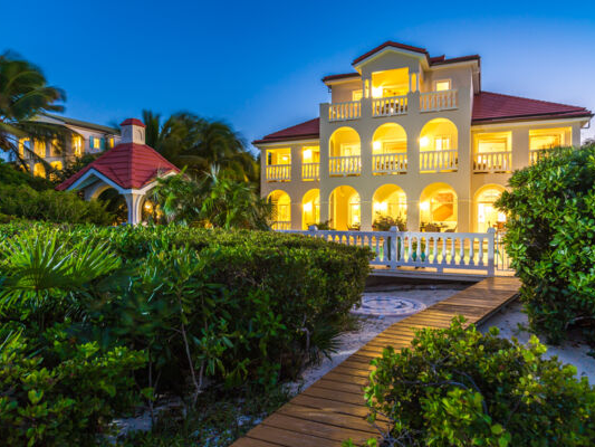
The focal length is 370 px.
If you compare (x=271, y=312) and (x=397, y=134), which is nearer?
(x=271, y=312)

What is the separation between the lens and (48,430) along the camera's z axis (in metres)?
1.75

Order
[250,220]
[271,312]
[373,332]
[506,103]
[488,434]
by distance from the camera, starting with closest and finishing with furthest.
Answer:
[488,434], [271,312], [373,332], [250,220], [506,103]

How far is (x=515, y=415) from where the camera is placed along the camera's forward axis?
1760 mm

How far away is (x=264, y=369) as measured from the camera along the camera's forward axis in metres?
3.55

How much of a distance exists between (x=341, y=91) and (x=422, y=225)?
29.5 feet

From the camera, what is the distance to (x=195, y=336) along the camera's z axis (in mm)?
3280

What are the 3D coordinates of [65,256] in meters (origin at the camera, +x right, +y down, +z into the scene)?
(-1.85, 0.26, 3.02)

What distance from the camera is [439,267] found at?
32.5ft

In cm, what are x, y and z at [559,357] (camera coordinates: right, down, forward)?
(318, 162, 440)

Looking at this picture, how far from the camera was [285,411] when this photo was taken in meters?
2.86

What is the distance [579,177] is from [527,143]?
554 inches

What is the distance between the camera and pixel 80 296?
129 inches

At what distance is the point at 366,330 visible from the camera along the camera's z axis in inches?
234

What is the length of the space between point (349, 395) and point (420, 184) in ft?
50.4

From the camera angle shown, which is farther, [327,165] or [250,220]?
[327,165]

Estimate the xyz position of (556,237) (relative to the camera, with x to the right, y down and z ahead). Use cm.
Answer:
(305, 16, 427)

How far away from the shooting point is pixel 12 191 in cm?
1134

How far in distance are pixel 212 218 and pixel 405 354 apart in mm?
8420

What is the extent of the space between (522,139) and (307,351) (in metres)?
16.6

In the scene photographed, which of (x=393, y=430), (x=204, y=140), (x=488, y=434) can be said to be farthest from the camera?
(x=204, y=140)

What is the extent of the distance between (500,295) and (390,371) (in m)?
5.69

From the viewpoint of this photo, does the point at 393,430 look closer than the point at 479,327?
Yes
